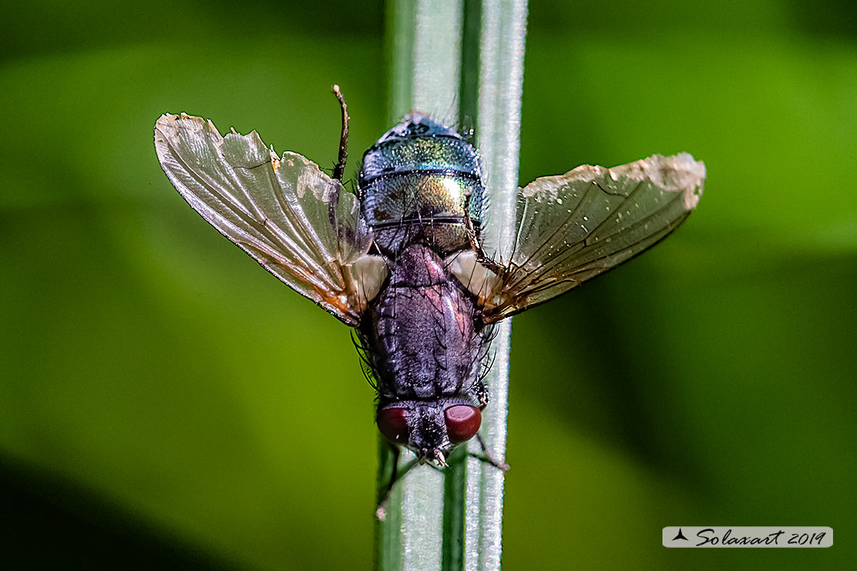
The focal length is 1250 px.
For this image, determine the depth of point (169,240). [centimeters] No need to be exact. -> about 4 cm
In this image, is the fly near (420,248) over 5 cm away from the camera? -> no
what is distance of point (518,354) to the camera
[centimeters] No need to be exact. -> about 4 cm
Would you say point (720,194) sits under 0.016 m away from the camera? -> no
